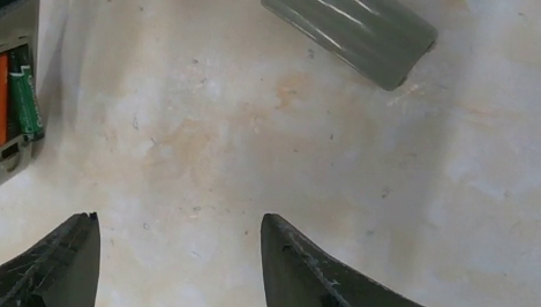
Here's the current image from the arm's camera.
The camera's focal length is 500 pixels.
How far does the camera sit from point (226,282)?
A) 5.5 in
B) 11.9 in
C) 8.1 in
C)
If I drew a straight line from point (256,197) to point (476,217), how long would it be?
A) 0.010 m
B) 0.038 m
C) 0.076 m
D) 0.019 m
C)
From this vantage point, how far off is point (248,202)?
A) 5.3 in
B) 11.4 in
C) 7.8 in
C)
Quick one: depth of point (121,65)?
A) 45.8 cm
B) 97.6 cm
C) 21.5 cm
C)
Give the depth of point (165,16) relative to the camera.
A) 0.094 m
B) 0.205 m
B)
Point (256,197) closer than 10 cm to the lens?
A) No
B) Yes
A)
